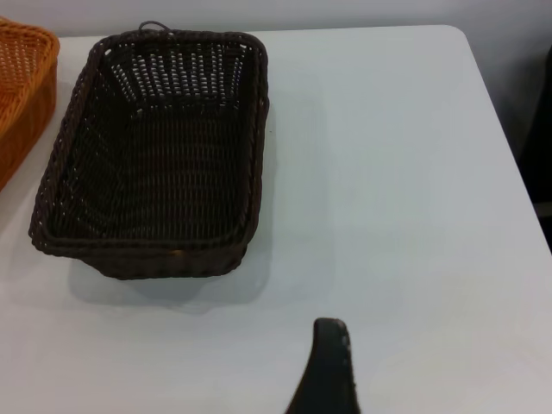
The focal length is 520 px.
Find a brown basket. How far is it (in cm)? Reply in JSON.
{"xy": [150, 189], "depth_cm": 54.6}
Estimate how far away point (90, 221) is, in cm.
49.7
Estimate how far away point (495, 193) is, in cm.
52.3
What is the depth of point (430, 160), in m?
0.55
